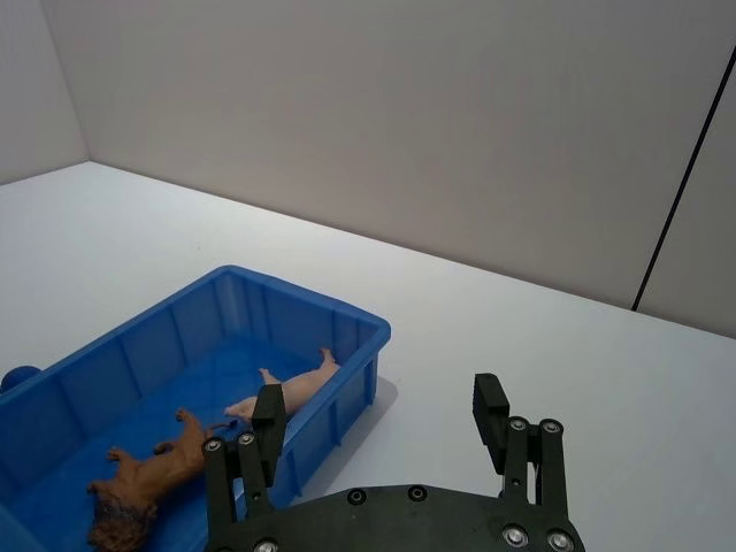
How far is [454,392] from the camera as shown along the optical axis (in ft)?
1.258

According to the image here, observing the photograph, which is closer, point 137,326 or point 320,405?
point 320,405

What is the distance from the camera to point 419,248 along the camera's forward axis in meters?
0.589

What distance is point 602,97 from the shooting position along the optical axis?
412 millimetres

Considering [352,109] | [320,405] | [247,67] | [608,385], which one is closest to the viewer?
[320,405]

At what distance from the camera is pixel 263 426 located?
6.19 inches

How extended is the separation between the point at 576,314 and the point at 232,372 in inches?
13.69

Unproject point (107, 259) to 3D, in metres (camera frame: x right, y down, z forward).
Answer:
(-0.327, -0.022, 0.570)

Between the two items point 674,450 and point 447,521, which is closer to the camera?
point 447,521

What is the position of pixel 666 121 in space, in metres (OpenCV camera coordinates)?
(0.265, -0.137, 0.395)

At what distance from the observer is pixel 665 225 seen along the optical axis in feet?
1.420

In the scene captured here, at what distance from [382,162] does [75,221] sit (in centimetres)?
45.6

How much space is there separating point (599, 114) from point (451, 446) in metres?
0.329

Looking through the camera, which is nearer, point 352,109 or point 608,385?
point 608,385

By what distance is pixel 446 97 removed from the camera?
0.482m

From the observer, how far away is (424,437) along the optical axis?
0.345 meters

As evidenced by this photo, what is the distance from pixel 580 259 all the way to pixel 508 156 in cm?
13.6

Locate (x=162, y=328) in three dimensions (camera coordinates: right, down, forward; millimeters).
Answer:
(-164, 42, 366)

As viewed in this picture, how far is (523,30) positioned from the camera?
419mm

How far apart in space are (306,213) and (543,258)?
0.330 metres

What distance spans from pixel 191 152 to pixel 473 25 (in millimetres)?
480

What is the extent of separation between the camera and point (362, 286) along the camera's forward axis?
518 millimetres

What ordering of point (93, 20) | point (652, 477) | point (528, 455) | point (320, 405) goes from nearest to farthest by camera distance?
point (528, 455)
point (320, 405)
point (652, 477)
point (93, 20)
